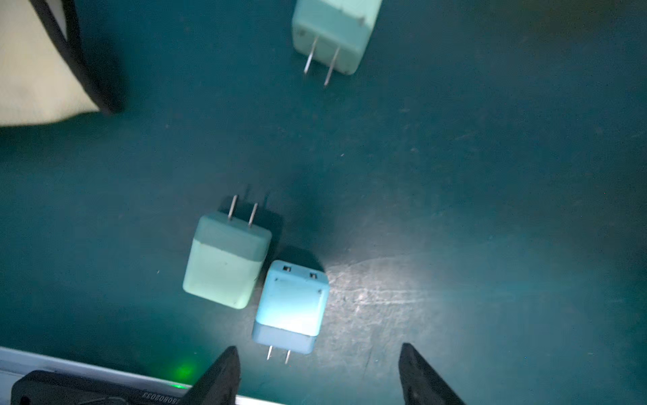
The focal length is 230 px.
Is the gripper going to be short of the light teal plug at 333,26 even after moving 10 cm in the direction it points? No.
